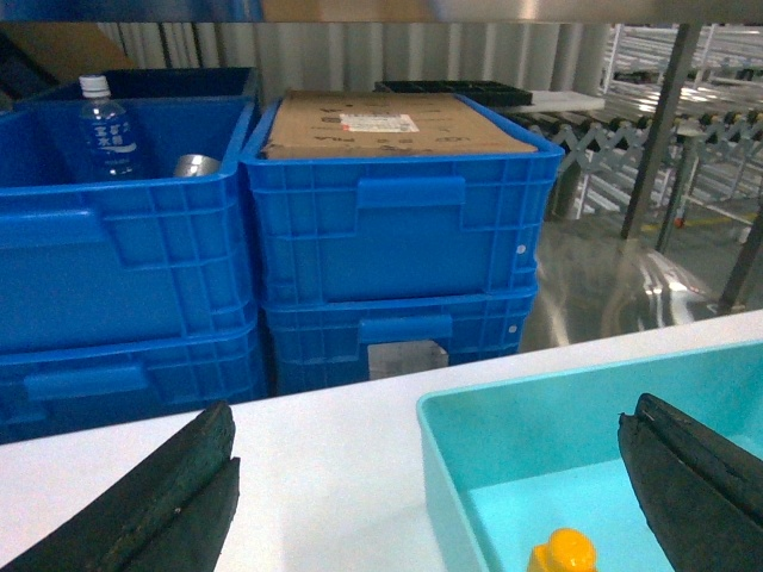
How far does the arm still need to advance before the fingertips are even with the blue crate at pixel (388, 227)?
~0.39 m.
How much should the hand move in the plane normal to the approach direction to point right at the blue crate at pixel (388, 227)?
0.01 m to the left, then 0.12 m down.
